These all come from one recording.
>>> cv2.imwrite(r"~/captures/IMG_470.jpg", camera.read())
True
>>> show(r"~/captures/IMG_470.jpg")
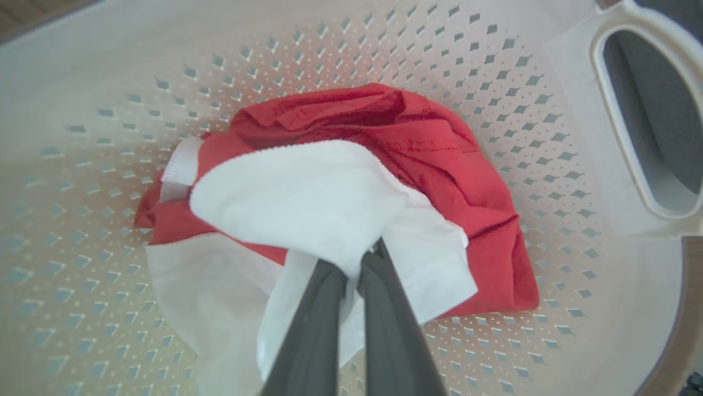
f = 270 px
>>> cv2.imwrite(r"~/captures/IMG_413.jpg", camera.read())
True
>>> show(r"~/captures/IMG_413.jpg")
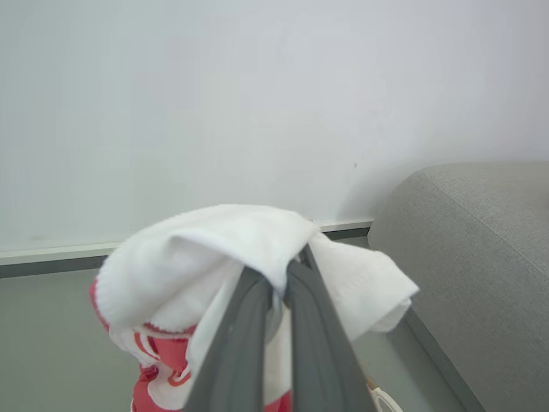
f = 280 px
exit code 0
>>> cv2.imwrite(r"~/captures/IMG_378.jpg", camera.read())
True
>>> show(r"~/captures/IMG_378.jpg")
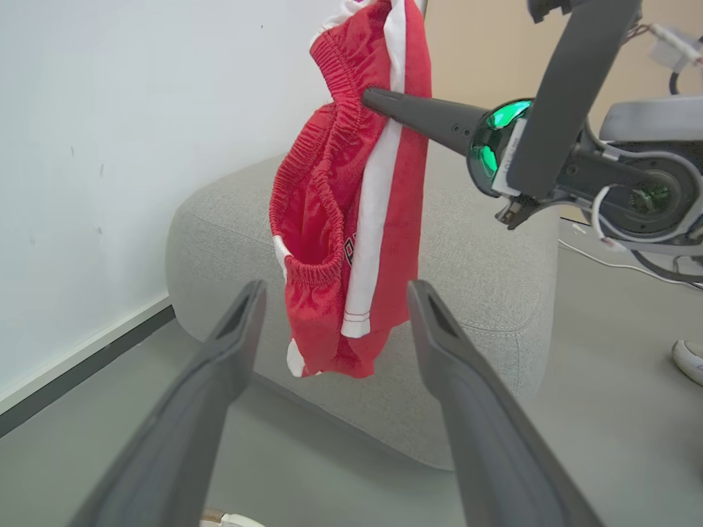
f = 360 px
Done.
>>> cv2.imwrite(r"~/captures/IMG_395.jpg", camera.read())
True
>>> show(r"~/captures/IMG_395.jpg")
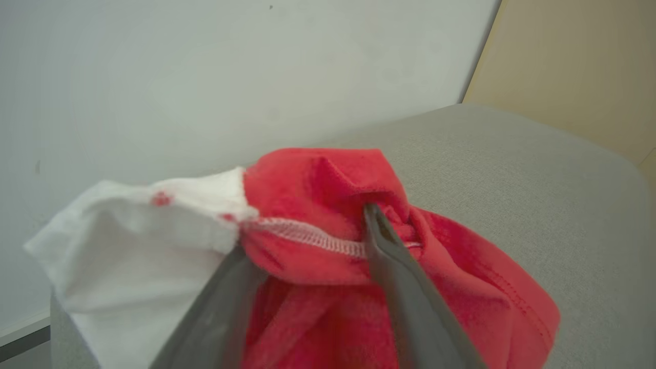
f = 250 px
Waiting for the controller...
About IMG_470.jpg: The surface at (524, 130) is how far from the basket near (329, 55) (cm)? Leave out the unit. 13.3
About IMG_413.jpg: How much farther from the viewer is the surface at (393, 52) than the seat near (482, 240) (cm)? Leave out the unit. 9.7
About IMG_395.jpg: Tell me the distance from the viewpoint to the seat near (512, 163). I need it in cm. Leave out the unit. 34.3
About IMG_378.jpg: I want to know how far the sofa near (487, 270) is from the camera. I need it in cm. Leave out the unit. 42.5
